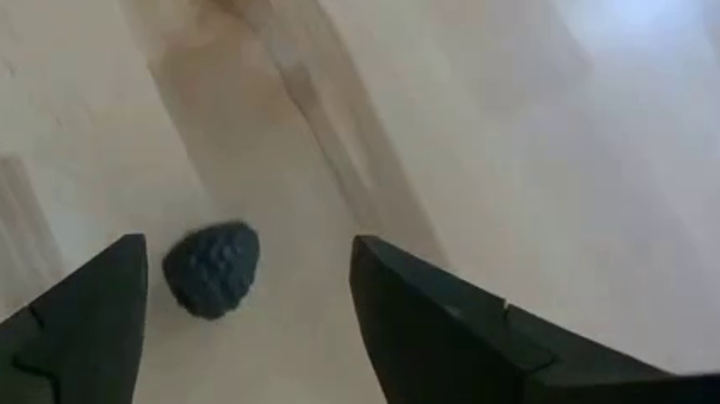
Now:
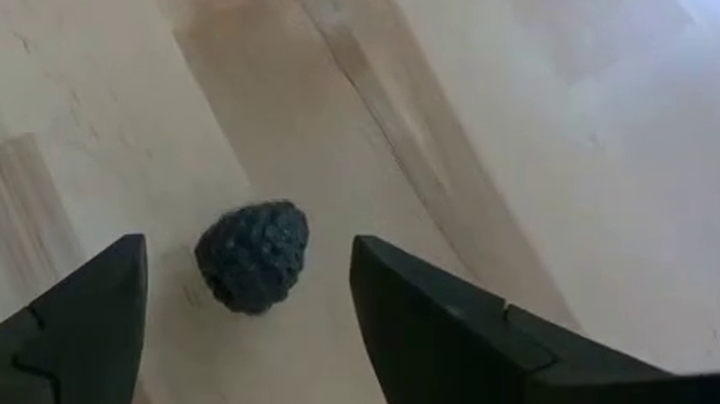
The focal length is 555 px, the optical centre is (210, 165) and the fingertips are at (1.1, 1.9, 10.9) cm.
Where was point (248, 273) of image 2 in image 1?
[208, 285]
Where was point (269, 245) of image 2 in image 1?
[224, 262]
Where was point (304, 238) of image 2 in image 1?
[256, 255]
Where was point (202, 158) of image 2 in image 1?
[170, 180]
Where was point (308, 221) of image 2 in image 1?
[259, 239]
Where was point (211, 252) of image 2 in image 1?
[176, 266]
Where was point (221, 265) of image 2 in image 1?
[185, 278]
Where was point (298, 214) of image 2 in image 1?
[251, 234]
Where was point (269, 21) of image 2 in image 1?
[232, 56]
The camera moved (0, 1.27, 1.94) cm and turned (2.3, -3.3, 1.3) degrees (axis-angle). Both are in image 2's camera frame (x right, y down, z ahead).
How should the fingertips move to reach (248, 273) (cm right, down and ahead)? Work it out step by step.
In image 1: (208, 285)
Lens distortion: small
With the camera's turn undone = (208, 285) rotated by (-2.3, 3.3, -1.3) degrees = (243, 308)
Parallax in y = 308 - 273 = 35 px
Pixels from centre = 308 - 165 = 143 px
Depth = (focal length * move down - pixels from centre * move ahead) / parallax = (555 * 1.27 - 143 * 1.94) / 35 = (704.85 - 277.42) / 35 = 427.43 / 35 = 12.2 cm
Right of the camera = (x - centre x) * depth / focal length = (248 - 210) * 12.2 / 555 = 0.8 cm
Down from the camera = (y - centre y) * depth / focal length = (273 - 165) * 12.2 / 555 = 2.4 cm
Offset = (right, down, depth) - fingertips = (0.8, 2.4, 12.2) - (1.1, 1.9, 10.9) = (-0.3, 0.5, 1.3) cm
If I closed now, would that point be between the fingertips? maybe
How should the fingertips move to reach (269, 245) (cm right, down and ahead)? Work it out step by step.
In image 1: (224, 262)
Lens distortion: small
With the camera's turn undone = (224, 262) rotated by (-2.3, 3.3, -1.3) degrees = (259, 285)
Parallax in y = 285 - 245 = 40 px
Pixels from centre = 285 - 165 = 120 px
Depth = (focal length * move down - pixels from centre * move ahead) / parallax = (555 * 1.27 - 120 * 1.94) / 40 = (704.85 - 232.8) / 40 = 472.05 / 40 = 11.8 cm
Right of the camera = (x - centre x) * depth / focal length = (269 - 210) * 11.8 / 555 = 1.3 cm
Down from the camera = (y - centre y) * depth / focal length = (245 - 165) * 11.8 / 555 = 1.7 cm
Offset = (right, down, depth) - fingertips = (1.3, 1.7, 11.8) - (1.1, 1.9, 10.9) = (0.2, -0.2, 0.9) cm
If I closed now, would that point be between the fingertips? maybe
